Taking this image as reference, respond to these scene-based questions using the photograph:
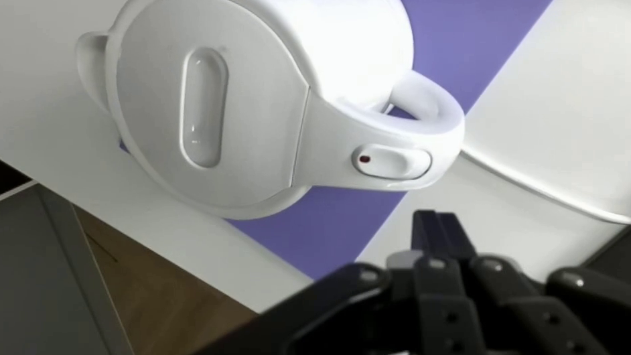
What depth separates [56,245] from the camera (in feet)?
5.315

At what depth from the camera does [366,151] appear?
22.2 centimetres

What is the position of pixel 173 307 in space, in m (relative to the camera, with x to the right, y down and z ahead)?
(-0.502, 0.463, 1.771)

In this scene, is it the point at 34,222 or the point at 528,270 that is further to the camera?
the point at 34,222

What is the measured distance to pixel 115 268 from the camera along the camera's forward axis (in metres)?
1.785

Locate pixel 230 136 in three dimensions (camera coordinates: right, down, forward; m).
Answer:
(-0.040, -0.019, 0.237)

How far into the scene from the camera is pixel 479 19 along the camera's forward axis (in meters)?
0.344

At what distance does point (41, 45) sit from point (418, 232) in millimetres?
470

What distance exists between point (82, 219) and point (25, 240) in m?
0.230

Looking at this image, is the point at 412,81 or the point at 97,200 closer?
the point at 412,81

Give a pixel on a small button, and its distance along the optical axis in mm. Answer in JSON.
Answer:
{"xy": [390, 162], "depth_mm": 224}

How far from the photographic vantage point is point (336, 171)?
23.1cm

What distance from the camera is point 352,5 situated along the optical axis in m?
0.275

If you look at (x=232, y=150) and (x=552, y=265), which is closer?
(x=232, y=150)

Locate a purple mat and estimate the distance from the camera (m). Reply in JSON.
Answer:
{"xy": [494, 27], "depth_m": 0.343}

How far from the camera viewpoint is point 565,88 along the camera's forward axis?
1.117ft

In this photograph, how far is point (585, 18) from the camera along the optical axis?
1.050ft

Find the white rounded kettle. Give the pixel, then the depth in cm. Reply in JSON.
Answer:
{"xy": [254, 86], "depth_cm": 22.4}

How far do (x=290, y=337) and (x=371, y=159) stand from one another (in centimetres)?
13.7

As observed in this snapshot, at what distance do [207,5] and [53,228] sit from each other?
160.8 centimetres
